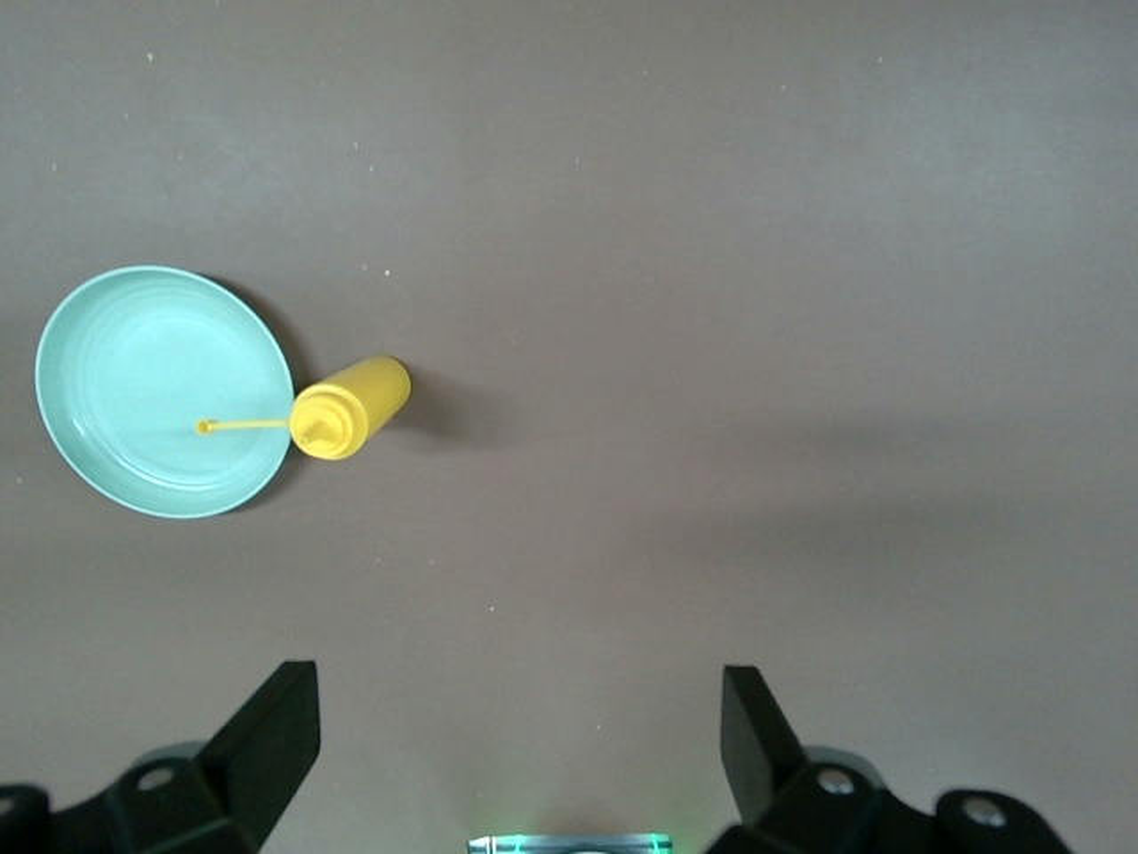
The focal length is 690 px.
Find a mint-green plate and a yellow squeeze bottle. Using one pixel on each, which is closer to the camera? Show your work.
Mint-green plate: at (152, 351), depth: about 54.1 cm
Yellow squeeze bottle: at (342, 410), depth: about 40.8 cm
Depths: 40.8 < 54.1
Closer: yellow squeeze bottle
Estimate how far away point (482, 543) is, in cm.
58.6
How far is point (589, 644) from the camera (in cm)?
61.0
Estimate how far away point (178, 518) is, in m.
0.58
